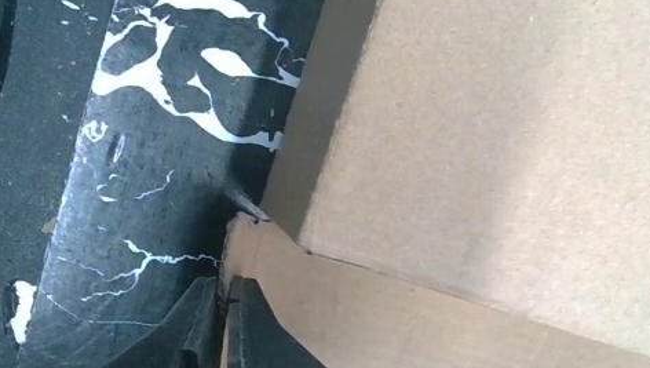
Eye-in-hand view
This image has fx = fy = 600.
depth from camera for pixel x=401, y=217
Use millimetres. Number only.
121
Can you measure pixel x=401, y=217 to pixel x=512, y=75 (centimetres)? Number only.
3.4
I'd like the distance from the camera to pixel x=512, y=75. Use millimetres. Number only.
121
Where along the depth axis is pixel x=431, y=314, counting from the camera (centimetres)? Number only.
16.7
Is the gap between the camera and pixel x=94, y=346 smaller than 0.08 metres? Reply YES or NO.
NO
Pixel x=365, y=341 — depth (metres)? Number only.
0.168
